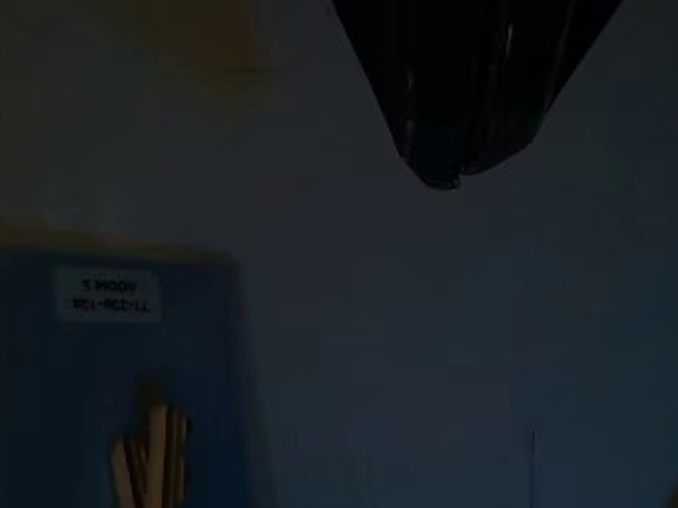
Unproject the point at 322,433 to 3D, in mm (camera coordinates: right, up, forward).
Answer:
(-3, -37, 168)

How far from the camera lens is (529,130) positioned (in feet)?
0.287

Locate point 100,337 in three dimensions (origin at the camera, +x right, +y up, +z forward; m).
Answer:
(-0.044, -0.016, 0.156)

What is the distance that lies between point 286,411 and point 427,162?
8.6 centimetres

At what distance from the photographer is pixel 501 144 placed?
8.9 cm

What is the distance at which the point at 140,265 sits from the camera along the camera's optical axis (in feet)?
0.542

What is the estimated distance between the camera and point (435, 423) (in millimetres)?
182

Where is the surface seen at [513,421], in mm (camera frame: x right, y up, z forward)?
(42, -40, 192)

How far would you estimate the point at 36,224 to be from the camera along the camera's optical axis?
0.161 m

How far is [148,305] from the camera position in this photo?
0.162 meters

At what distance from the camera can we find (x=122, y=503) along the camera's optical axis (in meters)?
0.145

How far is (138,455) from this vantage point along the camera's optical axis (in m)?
0.149

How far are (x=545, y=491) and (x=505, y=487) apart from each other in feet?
0.039

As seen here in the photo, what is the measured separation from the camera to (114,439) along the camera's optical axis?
14.9 cm

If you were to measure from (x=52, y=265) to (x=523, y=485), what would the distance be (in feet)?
0.374
